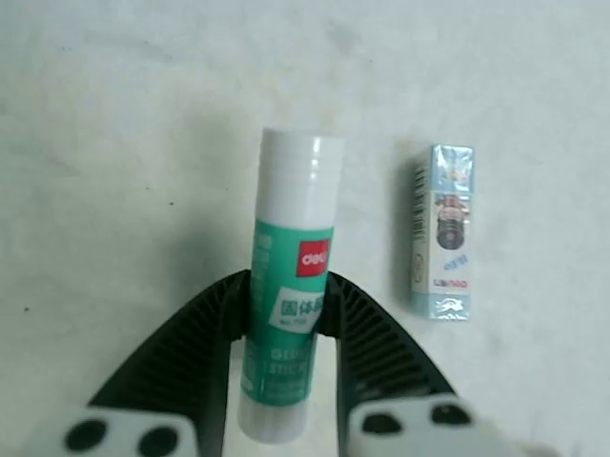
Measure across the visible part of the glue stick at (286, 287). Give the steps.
Real size ≈ 2.0 cm
Edges: (250, 284), (324, 291)
Size in the image = √((324 - 250)² + (291 - 284)²) = 74 px
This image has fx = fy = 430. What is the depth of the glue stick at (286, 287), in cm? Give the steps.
Depth = focal length · real size / size in the image = 430 · 2.0 / 74 = 11.6 cm
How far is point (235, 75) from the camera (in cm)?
15.8
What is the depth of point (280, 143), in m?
0.106
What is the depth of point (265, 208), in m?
0.111
